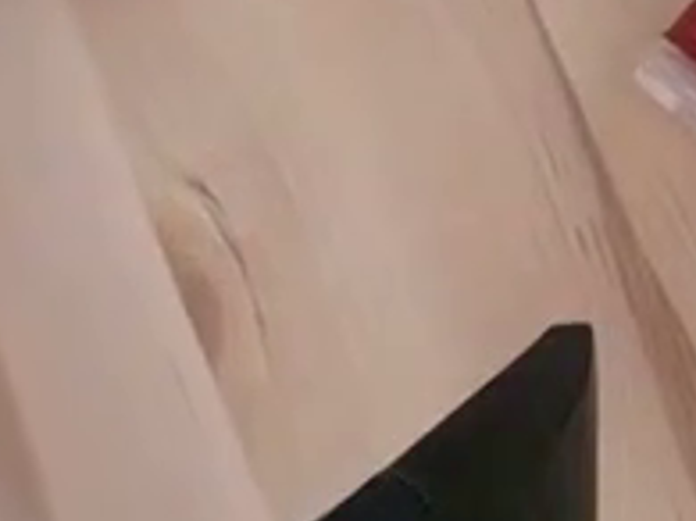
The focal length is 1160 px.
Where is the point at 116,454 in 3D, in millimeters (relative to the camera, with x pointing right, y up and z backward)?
(-45, -39, -259)

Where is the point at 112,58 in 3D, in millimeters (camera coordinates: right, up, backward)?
(-47, 42, -257)

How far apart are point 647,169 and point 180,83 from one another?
98mm

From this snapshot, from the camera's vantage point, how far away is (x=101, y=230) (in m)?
0.258

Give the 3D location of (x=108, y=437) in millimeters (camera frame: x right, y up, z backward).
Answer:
(-47, -36, -259)

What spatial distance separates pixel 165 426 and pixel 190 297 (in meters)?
0.027

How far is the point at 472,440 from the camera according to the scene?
80 millimetres

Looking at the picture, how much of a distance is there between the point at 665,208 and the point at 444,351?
0.053 m

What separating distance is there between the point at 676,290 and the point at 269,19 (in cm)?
10.0

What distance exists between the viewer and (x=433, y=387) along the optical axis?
0.238 metres

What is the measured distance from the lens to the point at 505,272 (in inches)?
9.14

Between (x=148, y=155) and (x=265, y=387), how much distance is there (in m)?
0.054

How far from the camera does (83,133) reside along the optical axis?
0.259 m

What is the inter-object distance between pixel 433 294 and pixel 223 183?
0.162 ft

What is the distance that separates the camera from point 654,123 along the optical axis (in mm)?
222

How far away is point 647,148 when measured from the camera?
222 millimetres

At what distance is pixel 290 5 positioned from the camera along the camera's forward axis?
0.801 ft

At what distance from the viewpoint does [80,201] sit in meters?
0.260
